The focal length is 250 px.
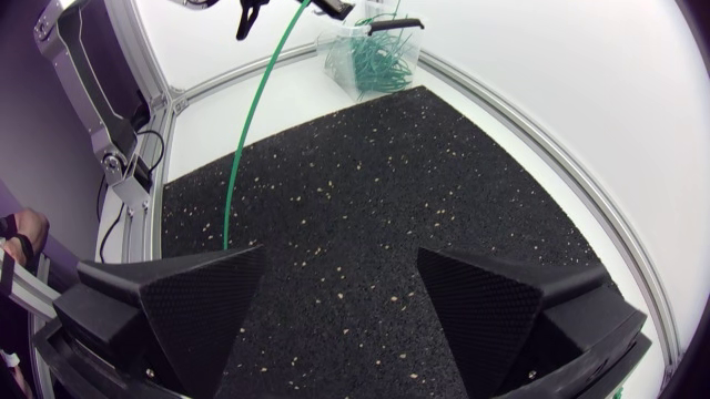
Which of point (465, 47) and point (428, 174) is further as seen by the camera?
point (465, 47)

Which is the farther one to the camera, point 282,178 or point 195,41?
point 195,41

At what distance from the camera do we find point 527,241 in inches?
10.70

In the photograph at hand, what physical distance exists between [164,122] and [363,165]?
0.525 m

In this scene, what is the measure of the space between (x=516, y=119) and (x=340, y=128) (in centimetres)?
35.5

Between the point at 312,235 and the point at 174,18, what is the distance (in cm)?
69.6

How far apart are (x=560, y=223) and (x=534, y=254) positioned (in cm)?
8.6

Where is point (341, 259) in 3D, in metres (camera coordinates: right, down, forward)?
(-0.004, 0.087, 0.291)

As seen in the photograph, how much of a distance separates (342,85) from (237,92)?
0.297 m

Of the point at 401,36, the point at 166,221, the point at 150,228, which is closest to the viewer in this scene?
the point at 150,228

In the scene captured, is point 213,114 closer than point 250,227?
No

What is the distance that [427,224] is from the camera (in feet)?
1.012

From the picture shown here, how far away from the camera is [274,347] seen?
228mm

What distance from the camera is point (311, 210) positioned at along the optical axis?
340 mm

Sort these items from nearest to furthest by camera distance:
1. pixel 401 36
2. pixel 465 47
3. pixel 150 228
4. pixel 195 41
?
1. pixel 150 228
2. pixel 401 36
3. pixel 465 47
4. pixel 195 41

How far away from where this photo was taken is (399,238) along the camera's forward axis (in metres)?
0.301

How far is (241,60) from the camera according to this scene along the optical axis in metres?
0.653

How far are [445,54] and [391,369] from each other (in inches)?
26.71

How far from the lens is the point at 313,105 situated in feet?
1.701

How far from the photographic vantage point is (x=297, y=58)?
2.287 feet

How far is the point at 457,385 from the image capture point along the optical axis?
0.181m

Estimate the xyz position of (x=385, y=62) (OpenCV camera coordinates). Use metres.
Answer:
(0.082, -0.249, 0.457)

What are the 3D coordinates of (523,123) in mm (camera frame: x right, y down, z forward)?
(351, -125, 395)
